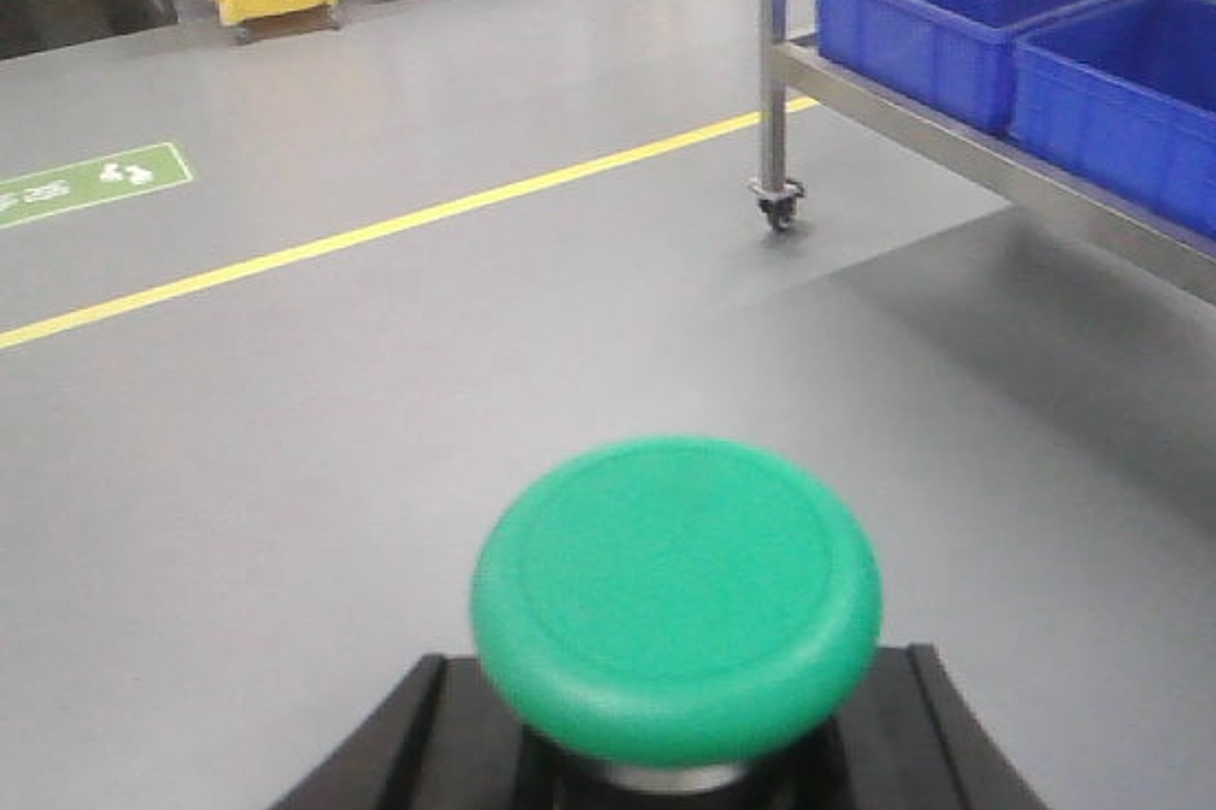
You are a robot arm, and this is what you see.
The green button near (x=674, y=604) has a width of 3.7 centimetres.
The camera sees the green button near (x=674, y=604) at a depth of 9.7 centimetres.
